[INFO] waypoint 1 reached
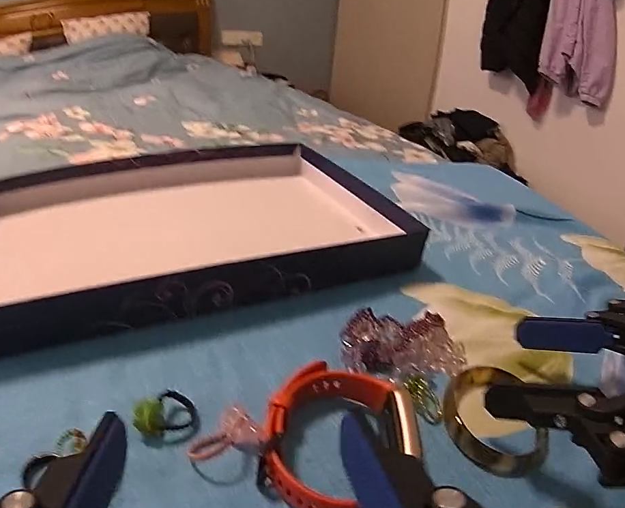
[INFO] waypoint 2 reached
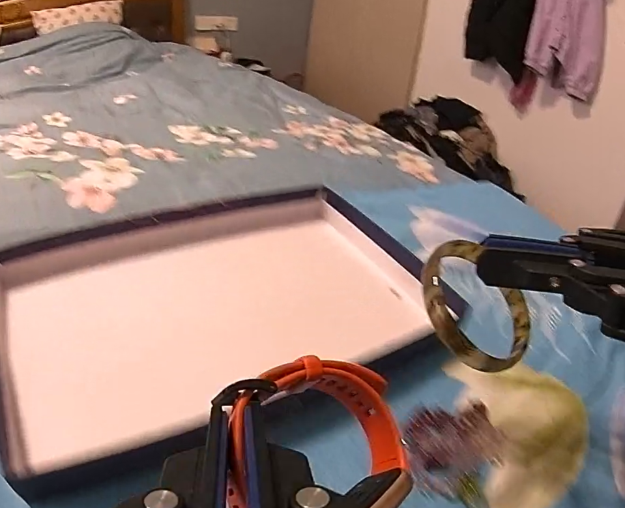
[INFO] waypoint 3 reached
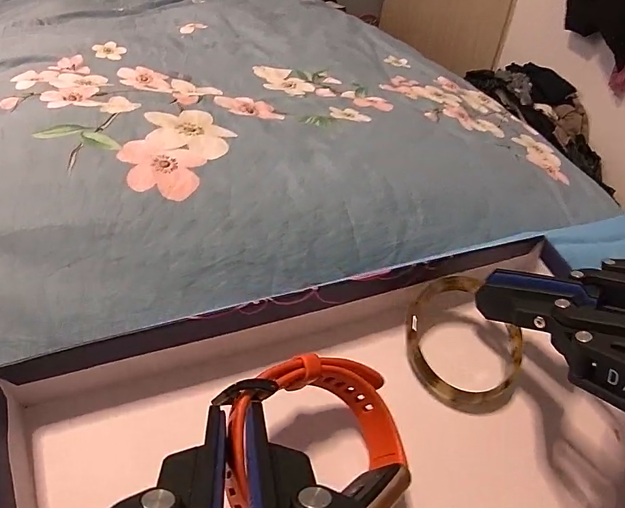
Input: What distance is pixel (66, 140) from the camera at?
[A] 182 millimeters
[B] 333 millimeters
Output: [B] 333 millimeters
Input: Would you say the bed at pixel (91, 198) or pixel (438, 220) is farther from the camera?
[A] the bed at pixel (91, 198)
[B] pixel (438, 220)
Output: [B] pixel (438, 220)
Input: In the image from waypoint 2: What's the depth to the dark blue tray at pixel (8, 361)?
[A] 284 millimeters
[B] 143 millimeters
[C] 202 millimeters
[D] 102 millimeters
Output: [C] 202 millimeters
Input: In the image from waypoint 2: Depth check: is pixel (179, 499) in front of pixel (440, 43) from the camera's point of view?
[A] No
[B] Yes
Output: [B] Yes
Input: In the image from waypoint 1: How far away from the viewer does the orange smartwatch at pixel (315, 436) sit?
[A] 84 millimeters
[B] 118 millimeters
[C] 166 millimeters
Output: [C] 166 millimeters
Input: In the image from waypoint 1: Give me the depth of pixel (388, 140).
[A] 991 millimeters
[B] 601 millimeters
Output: [A] 991 millimeters
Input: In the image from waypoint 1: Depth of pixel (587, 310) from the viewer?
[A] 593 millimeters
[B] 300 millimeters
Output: [B] 300 millimeters
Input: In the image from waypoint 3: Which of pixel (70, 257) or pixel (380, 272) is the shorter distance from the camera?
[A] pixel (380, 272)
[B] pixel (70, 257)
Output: [A] pixel (380, 272)
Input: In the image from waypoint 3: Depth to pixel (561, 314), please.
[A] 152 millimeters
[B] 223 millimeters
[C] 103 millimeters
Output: [A] 152 millimeters
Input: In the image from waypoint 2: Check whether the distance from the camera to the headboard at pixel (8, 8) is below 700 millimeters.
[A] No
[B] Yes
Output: [A] No
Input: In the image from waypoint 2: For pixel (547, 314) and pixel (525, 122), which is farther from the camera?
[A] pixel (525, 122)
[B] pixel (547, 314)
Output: [A] pixel (525, 122)
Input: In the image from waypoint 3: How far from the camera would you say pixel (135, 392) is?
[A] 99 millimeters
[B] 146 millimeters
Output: [B] 146 millimeters
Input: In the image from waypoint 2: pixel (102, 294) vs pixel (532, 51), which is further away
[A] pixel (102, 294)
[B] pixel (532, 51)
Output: [B] pixel (532, 51)
